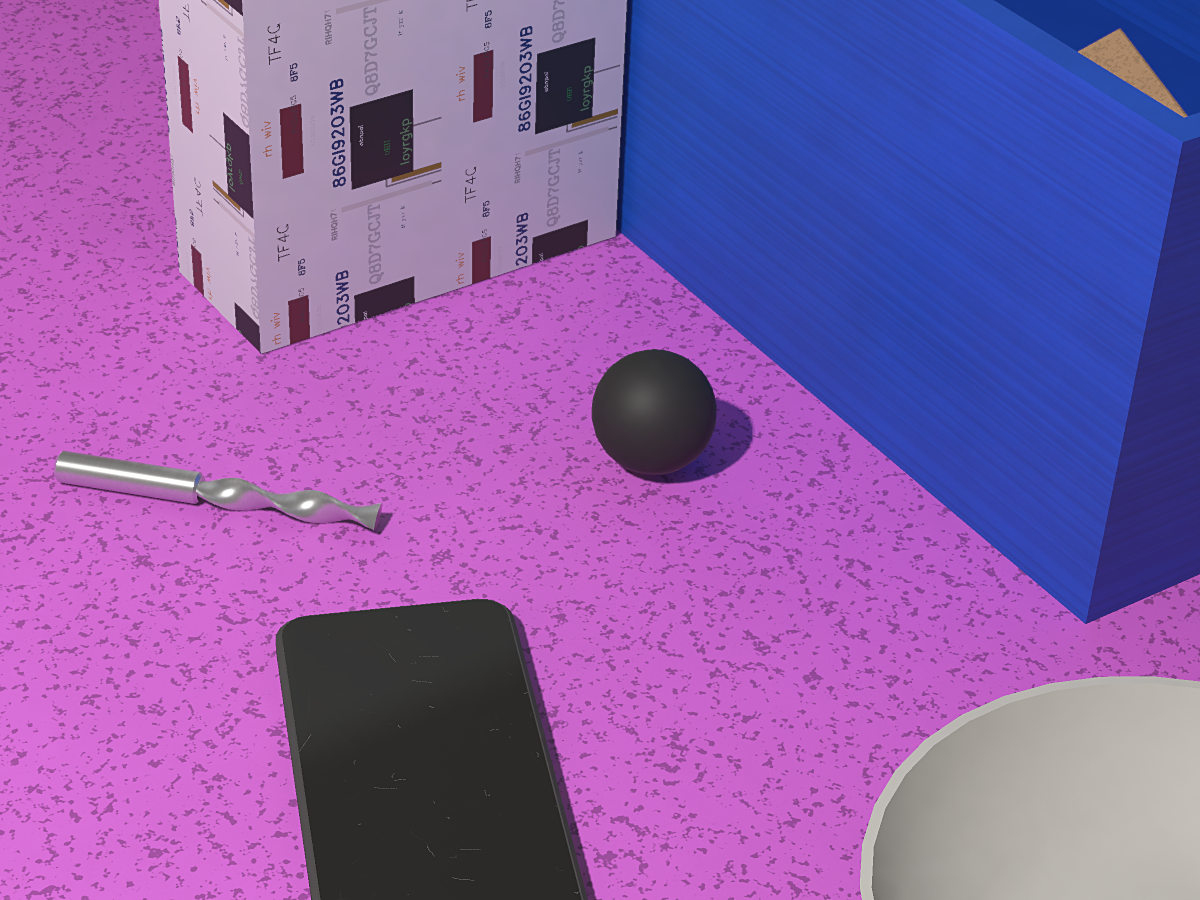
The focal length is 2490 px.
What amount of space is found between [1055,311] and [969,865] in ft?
0.56

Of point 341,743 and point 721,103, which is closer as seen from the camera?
point 341,743

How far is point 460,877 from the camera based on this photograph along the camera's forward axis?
664 mm

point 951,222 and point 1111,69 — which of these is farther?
point 1111,69

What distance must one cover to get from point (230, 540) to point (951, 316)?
0.24 m

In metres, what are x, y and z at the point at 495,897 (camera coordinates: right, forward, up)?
(-0.028, 0.658, -0.118)

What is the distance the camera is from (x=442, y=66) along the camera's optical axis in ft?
2.79

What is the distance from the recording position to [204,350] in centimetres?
87.1

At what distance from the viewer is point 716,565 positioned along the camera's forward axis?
78.6 cm

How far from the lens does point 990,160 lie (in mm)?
741

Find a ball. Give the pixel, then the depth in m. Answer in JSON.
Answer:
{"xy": [654, 411], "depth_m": 0.796}

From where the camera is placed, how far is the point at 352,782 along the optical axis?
2.267 ft

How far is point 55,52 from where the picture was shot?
104.3 cm

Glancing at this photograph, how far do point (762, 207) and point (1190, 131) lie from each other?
0.21 m

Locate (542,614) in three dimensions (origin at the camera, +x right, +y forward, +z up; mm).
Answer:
(-18, 764, -50)

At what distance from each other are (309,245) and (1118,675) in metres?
0.31

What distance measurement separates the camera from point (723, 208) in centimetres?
87.7

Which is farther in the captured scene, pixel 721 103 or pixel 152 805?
pixel 721 103
